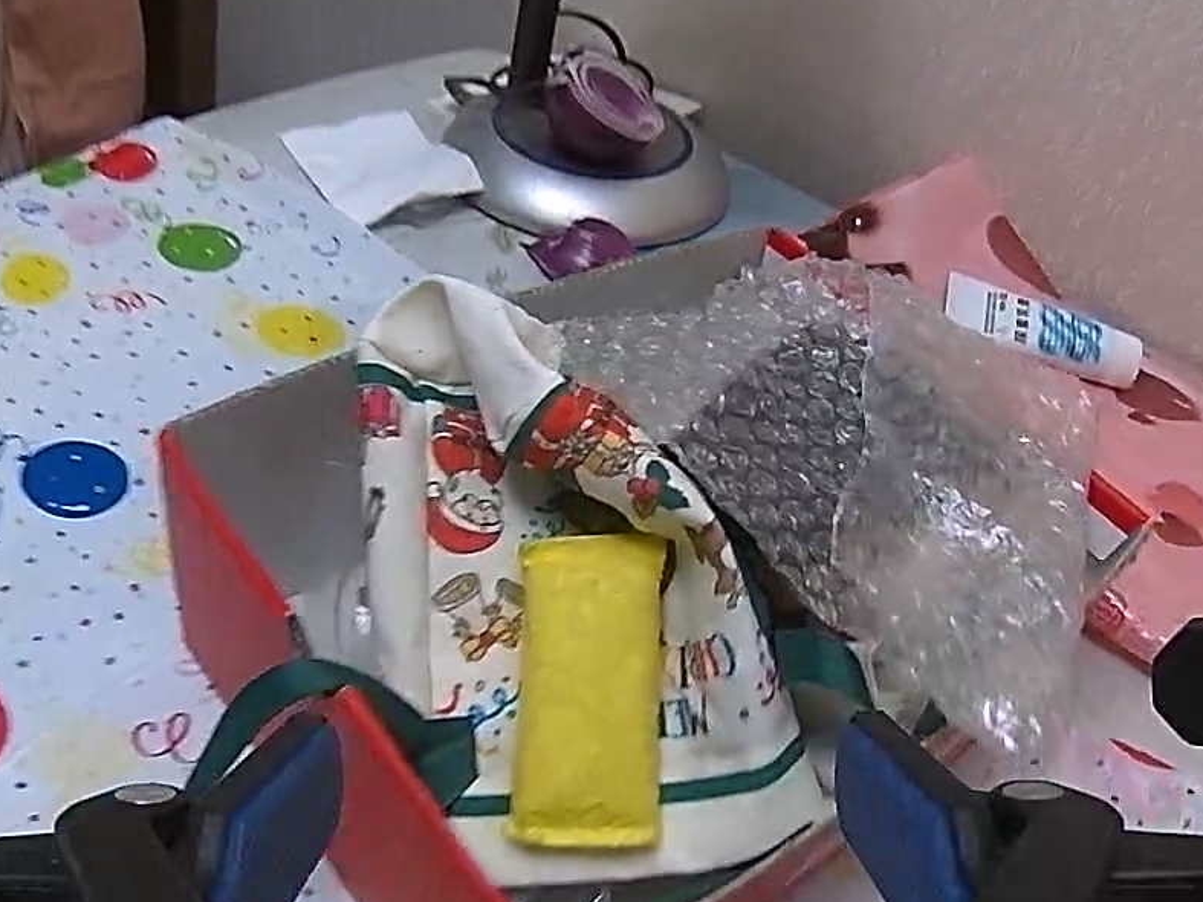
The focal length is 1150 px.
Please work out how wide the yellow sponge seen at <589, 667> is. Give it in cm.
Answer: 4.1 cm
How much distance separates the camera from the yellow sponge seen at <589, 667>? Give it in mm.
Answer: 329 mm
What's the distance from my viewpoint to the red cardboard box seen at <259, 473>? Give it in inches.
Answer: 15.2 in
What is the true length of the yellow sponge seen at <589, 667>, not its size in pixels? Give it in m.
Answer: 0.092 m
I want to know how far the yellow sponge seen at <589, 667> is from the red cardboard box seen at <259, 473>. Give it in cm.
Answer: 13.9 cm
